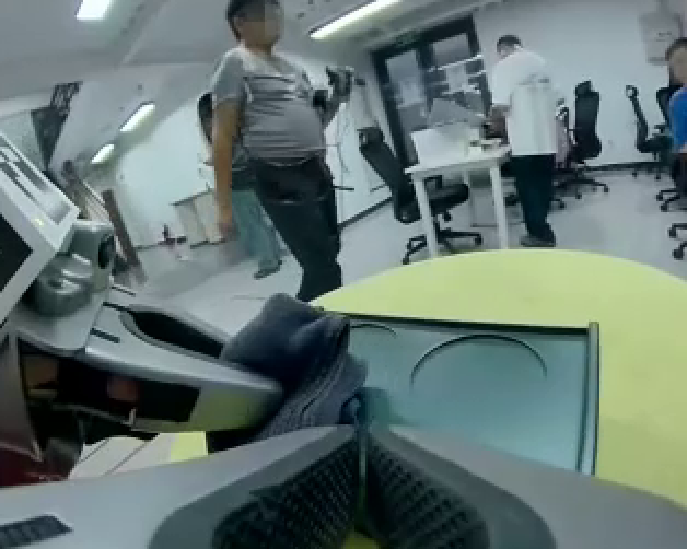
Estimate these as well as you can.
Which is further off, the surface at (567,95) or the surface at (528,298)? The farther one is the surface at (567,95).
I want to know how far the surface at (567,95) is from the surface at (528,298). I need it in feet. It's about 17.0 feet.
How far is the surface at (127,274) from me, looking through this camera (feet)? The surface at (127,274) sits about 15.8 feet away.
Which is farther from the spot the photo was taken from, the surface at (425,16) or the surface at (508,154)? The surface at (425,16), by depth.
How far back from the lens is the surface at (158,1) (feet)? Close to 7.5 feet.
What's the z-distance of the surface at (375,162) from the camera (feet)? It's about 8.3 feet away.
